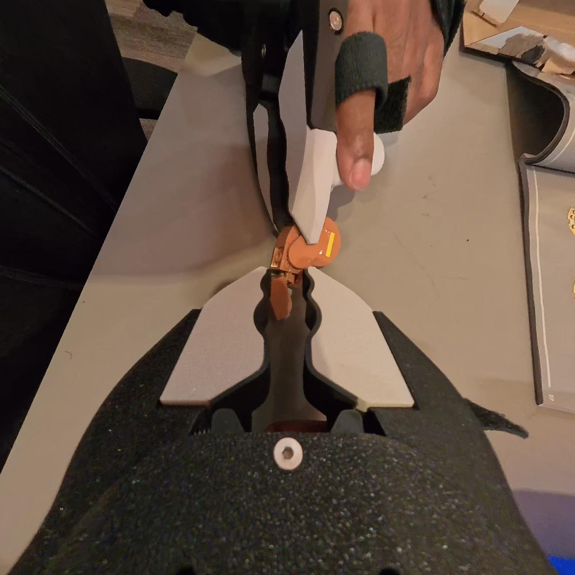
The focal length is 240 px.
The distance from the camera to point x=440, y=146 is 8.1 in.
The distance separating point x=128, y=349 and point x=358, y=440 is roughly 5.9 in.
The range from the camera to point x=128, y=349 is 5.9 in.
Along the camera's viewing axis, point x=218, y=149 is 7.6 in out.
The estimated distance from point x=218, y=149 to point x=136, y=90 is 9.8 in.
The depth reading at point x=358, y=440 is 2.0 in.
